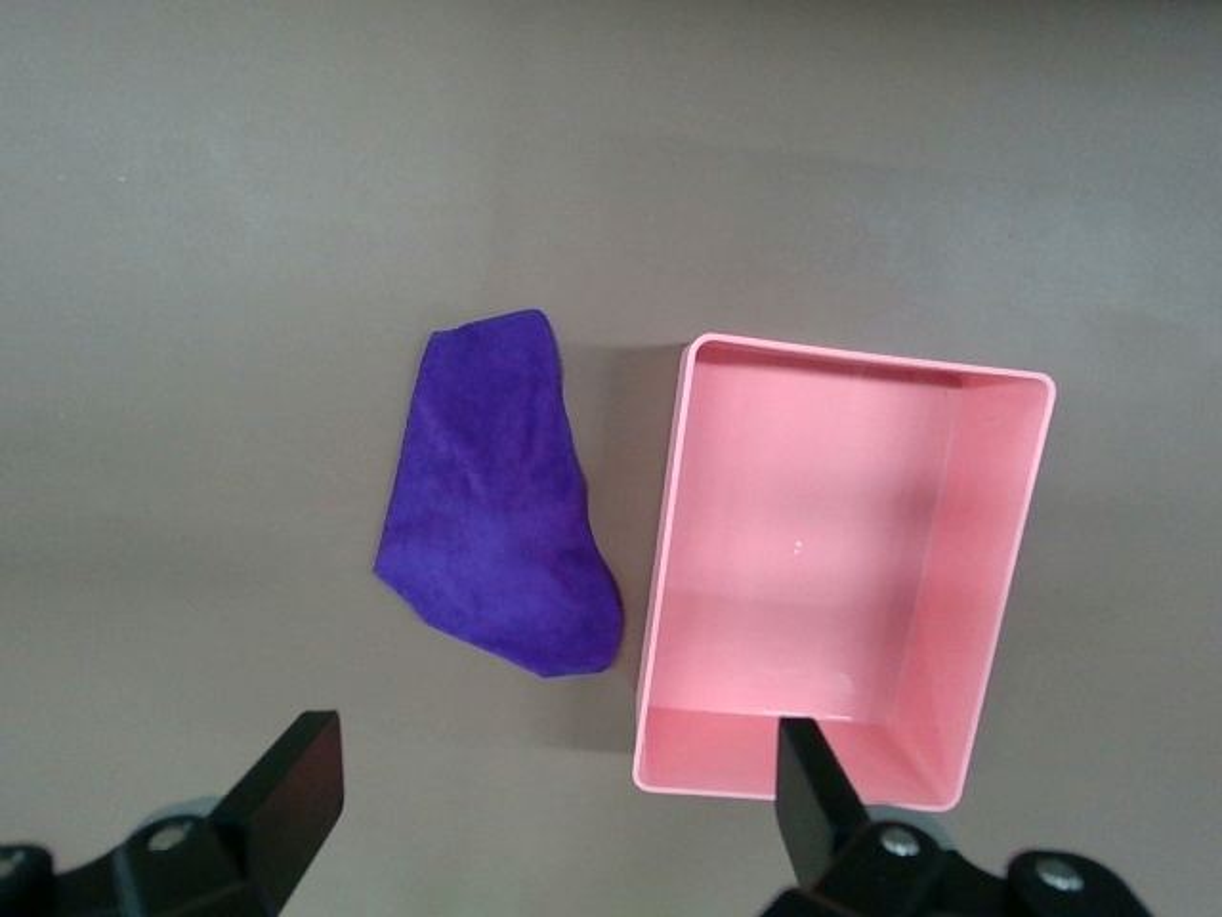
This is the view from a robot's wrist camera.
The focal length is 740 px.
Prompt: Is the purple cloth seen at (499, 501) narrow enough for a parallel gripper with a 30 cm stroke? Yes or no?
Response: yes

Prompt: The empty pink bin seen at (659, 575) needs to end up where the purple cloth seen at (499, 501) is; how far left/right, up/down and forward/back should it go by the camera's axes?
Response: left: 11.9 cm; up: 4.7 cm; forward: 6.2 cm

